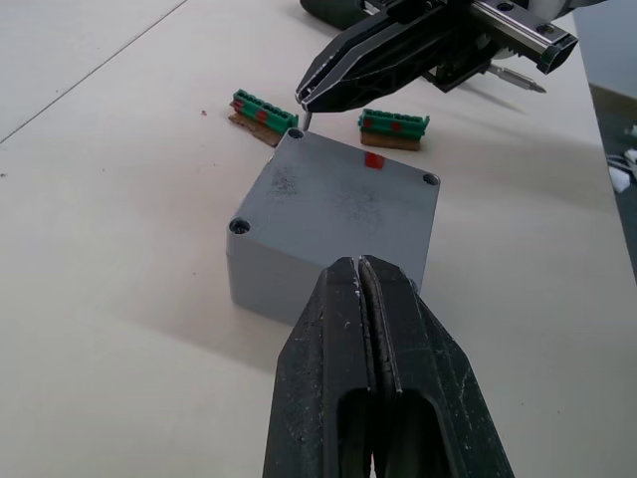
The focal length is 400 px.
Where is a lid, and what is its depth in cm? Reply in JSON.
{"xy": [349, 190], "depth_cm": 15.3}
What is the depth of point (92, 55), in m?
0.26
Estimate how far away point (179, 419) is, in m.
0.14
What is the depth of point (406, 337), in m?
0.06
